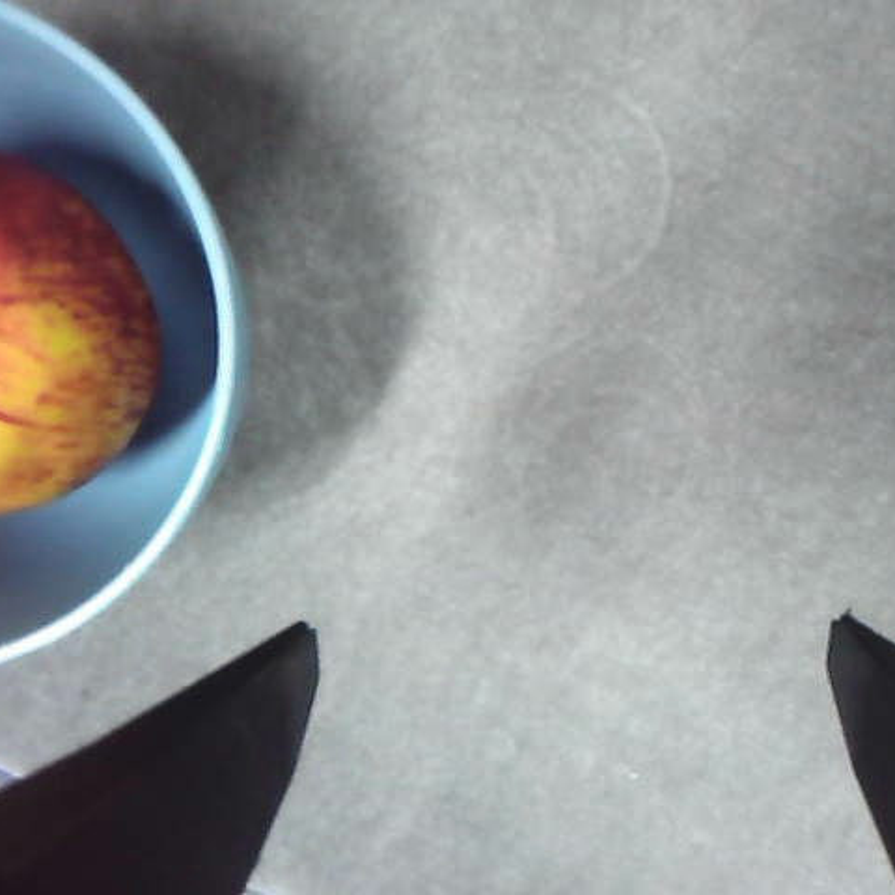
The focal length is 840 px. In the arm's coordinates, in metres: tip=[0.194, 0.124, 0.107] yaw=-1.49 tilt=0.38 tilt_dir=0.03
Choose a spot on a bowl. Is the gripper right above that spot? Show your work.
Bowl: at (181, 282)
Where the gripper would land: (568, 564)
Gap right in the image ≈ -0.089 m
Gap up in the image ≈ 0.066 m
Image right, in the arm's axes = (cos(yaw), sin(yaw)) = (cos(-1.49), sin(-1.49)) = (0.081, -0.997)
Image up, in the arm's axes = (-sin(yaw), cos(yaw)) = (0.997, 0.081)
Move = gap right · image right + gap up · image up = -0.089 · (0.081, -0.997) + 0.066 · (0.997, 0.081) = (0.059, 0.094) m
Goal = tip + move = (0.194, 0.124) + (0.059, 0.094) = (0.253, 0.218) m
Distance to move = √(0.059² + 0.094²) = 0.111 m
Lined up (within 0.02 m)? 0.111 ≥ 0.02, so no
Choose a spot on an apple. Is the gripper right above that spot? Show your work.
Apple: at (38, 336)
Where the gripper would land: (568, 564)
Gap right in the image ≈ -0.090 m
Gap up in the image ≈ 0.047 m
Image right, in the arm's axes = (cos(yaw), sin(yaw)) = (cos(-1.49), sin(-1.49)) = (0.081, -0.997)
Image up, in the arm's axes = (-sin(yaw), cos(yaw)) = (0.997, 0.081)
Move = gap right · image right + gap up · image up = -0.090 · (0.081, -0.997) + 0.047 · (0.997, 0.081) = (0.040, 0.094) m
Goal = tip + move = (0.194, 0.124) + (0.040, 0.094) = (0.234, 0.218) m
Distance to move = √(0.040² + 0.094²) = 0.102 m
Lined up (within 0.02 m)? 0.102 ≥ 0.02, so no
